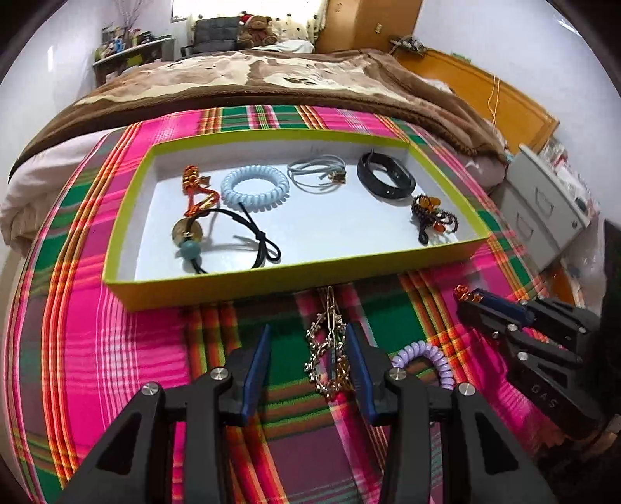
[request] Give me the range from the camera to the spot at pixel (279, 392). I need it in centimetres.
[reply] 10.9 cm
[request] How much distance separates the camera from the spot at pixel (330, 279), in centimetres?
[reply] 14.0 cm
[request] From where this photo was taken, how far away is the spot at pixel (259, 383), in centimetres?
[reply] 8.5 cm
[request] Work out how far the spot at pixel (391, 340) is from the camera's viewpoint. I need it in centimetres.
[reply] 13.5 cm
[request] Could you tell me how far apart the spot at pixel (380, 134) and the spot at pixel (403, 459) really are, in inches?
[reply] 14.6 in
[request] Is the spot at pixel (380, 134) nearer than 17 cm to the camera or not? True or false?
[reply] false
